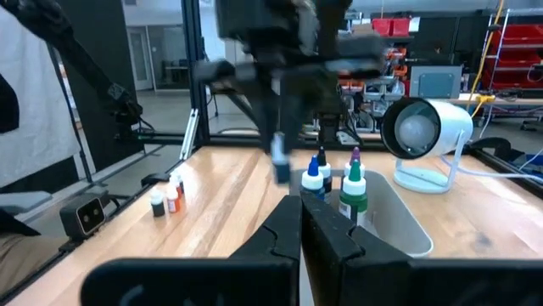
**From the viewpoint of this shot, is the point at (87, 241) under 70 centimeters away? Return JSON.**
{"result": true}

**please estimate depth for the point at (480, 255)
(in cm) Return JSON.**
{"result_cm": 35}

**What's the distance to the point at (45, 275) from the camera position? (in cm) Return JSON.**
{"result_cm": 33}

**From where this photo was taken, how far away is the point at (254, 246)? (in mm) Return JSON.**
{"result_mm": 63}

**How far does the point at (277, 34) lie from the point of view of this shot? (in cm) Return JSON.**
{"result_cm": 24}

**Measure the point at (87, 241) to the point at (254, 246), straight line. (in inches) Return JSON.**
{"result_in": 17}

